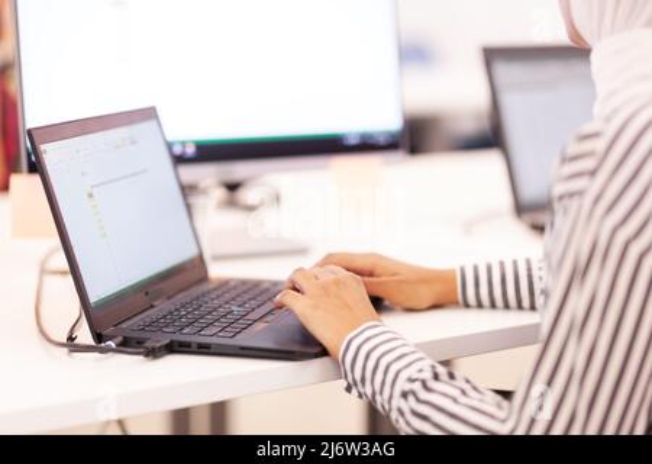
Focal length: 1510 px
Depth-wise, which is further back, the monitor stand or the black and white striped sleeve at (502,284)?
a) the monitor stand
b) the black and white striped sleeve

a) the monitor stand

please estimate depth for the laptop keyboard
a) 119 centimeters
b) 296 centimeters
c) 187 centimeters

c) 187 centimeters

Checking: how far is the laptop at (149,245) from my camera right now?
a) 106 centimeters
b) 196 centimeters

b) 196 centimeters

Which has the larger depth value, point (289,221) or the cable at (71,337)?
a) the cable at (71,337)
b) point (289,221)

b) point (289,221)

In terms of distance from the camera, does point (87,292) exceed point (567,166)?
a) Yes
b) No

a) Yes

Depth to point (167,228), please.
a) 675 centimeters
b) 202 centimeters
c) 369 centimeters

b) 202 centimeters

